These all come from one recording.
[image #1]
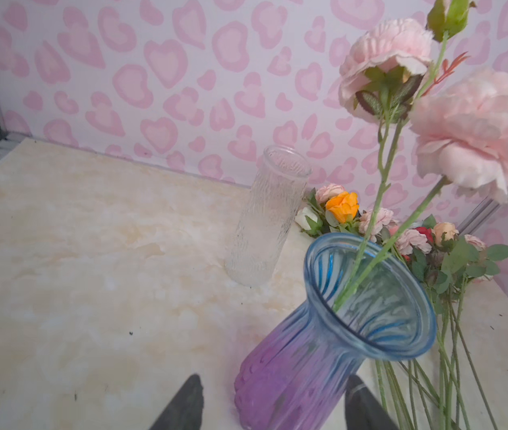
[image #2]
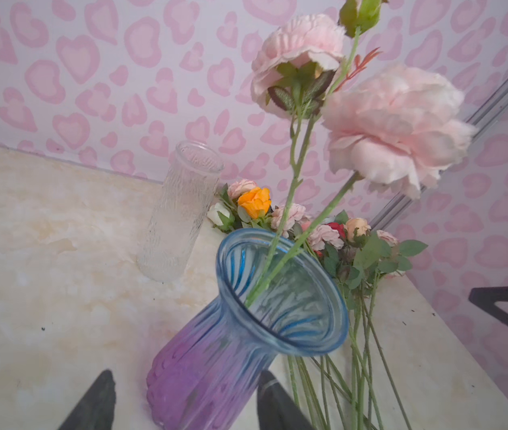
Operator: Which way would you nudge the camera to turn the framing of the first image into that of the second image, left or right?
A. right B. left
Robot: A
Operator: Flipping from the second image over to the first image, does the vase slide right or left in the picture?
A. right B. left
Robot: A
